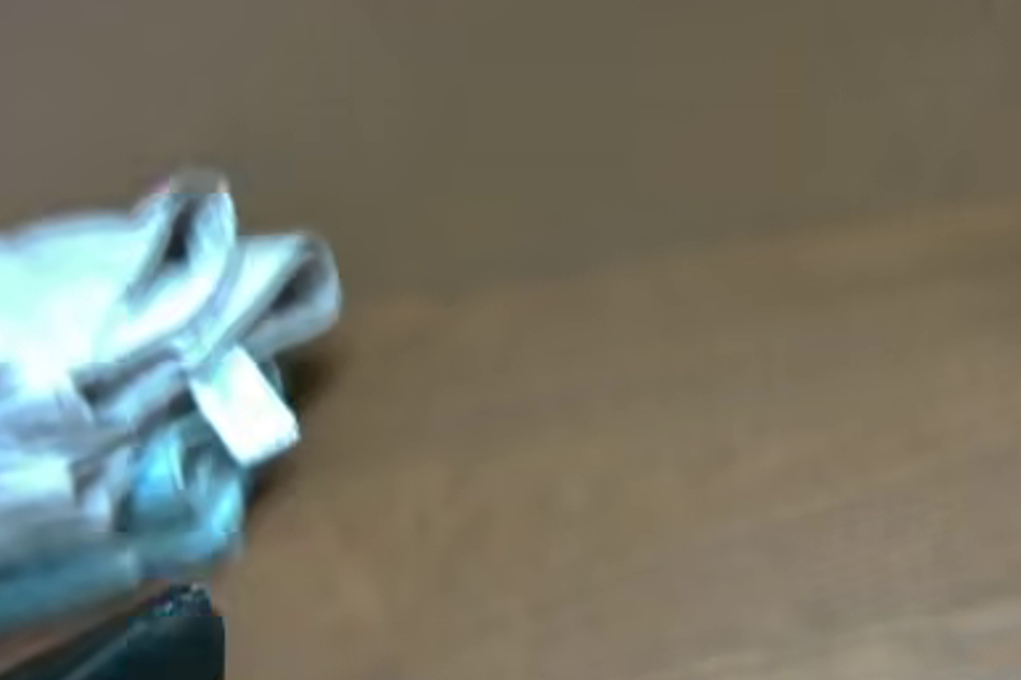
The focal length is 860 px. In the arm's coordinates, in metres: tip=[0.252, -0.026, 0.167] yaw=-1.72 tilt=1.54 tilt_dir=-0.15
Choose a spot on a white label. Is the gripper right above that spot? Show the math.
White label: at (244, 408)
Where the gripper would land: below the picture
Error right in the picture ≈ -0.203 m
Error up in the picture ≈ 0.278 m
Picture right, in the arm's axes = (cos(yaw), sin(yaw)) = (cos(-1.72), sin(-1.72)) = (-0.149, -0.989)
Picture up, in the arm's axes = (-sin(yaw), cos(yaw)) = (0.989, -0.149)
Move = error right × picture right + error up × picture up = -0.203 × (-0.149, -0.989) + 0.278 × (0.989, -0.149) = (0.305, 0.159) m
Goal = tip + move = (0.252, -0.026) + (0.305, 0.159) = (0.557, 0.133) m
Length of the move = √(0.305² + 0.159²) = 0.344 m
Lined up (within 0.02 m)? 0.344 ≥ 0.02, so no
